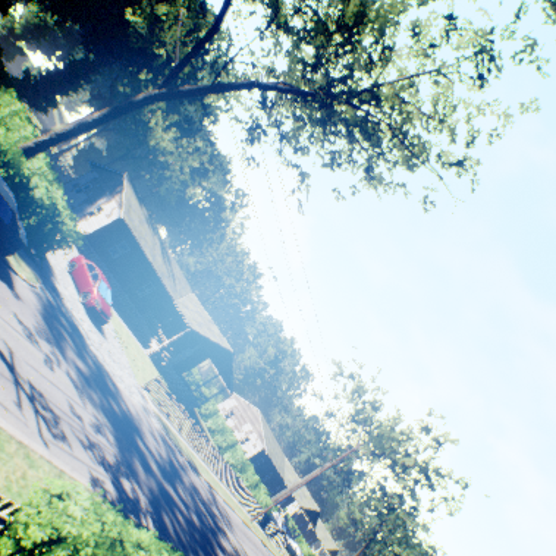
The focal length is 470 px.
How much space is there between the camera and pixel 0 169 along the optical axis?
18.2 meters

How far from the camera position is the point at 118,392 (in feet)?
69.4

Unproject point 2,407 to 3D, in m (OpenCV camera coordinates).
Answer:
(-6.00, 2.84, 9.96)

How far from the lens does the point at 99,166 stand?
44905 millimetres

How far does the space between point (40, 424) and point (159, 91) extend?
15438mm

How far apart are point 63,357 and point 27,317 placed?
2.00 meters

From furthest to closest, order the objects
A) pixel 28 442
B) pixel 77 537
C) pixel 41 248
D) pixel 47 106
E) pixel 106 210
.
pixel 47 106, pixel 106 210, pixel 41 248, pixel 28 442, pixel 77 537

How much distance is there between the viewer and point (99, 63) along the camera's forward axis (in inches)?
2786

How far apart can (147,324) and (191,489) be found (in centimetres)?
2390

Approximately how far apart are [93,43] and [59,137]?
44558mm

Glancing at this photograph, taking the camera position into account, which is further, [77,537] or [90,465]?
[90,465]

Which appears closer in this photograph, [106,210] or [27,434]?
[27,434]

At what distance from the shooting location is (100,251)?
3907 cm

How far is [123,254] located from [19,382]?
97.8ft

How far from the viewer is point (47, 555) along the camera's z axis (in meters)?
5.34

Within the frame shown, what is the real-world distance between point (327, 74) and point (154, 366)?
96.9ft

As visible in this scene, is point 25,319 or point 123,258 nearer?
point 25,319

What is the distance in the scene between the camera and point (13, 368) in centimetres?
1174

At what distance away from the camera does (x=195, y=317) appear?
4484 cm

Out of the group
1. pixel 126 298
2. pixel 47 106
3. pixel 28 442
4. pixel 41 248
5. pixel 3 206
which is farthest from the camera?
pixel 47 106

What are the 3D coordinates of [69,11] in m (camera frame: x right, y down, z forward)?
(-25.67, -32.42, 60.01)

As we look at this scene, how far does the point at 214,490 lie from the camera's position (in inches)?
1223

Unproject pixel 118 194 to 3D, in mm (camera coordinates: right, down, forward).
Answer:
(-13905, -7035, 41142)
